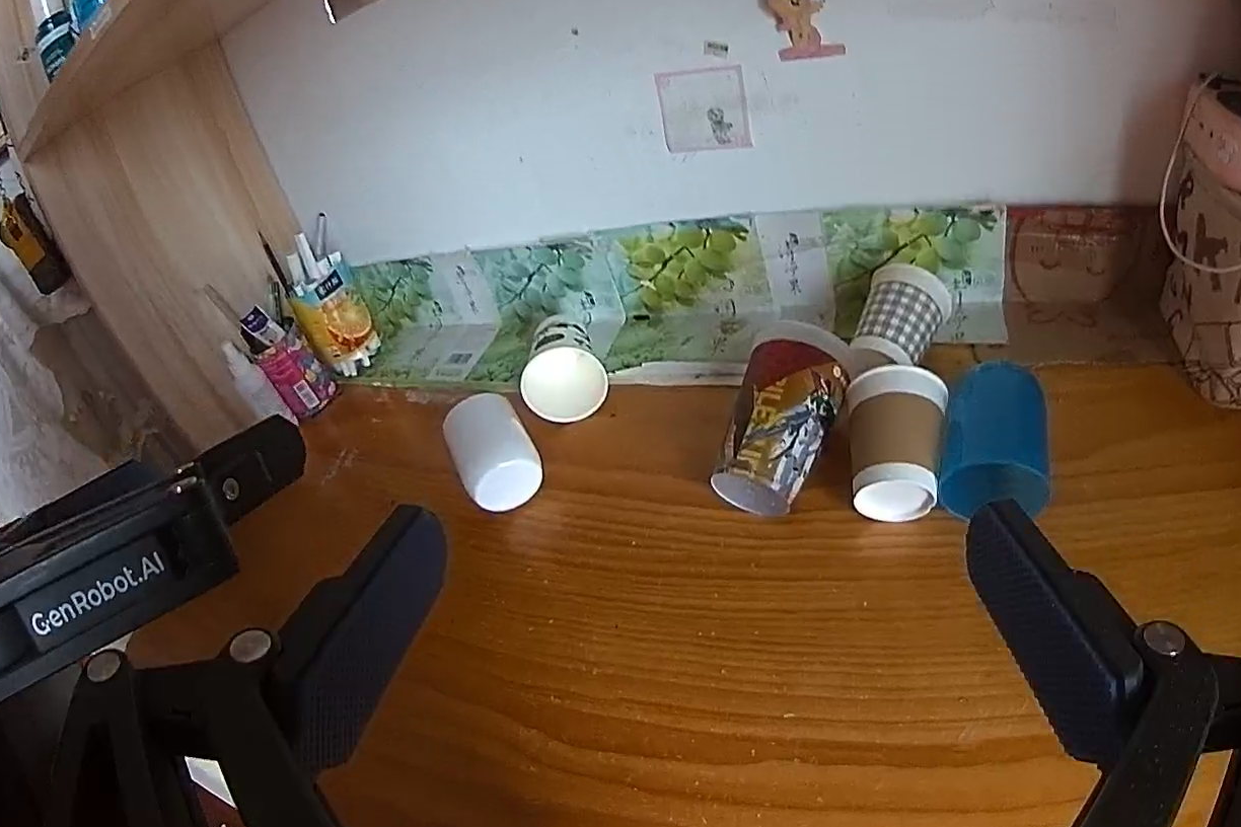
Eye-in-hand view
(1) Is the paper cup seen at (899, 403)'s pixel column index in the image higher than the plain cup seen at (494, 453)'s?
Solution: Yes
(2) If this image had been mistakenly mirrored left-to-right, on which side of the paper cup seen at (899, 403) would the plain cup seen at (494, 453) appear, left or right?
Solution: Right
